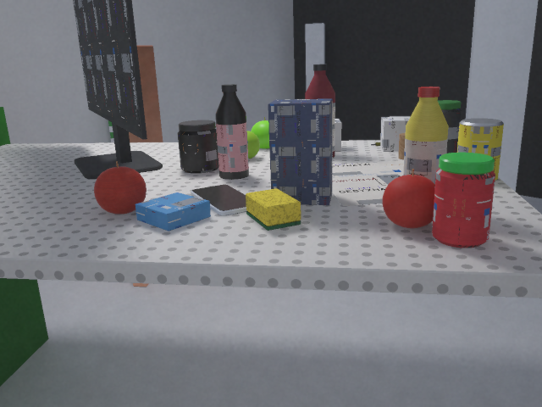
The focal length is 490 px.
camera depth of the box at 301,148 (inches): 30.9
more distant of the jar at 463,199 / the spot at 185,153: spot at 185,153
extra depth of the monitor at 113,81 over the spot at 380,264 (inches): 16.6
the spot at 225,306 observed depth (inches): 75.1
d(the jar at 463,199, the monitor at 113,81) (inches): 28.9
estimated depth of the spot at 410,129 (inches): 28.8
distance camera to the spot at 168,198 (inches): 30.7
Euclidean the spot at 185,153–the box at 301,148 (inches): 13.5
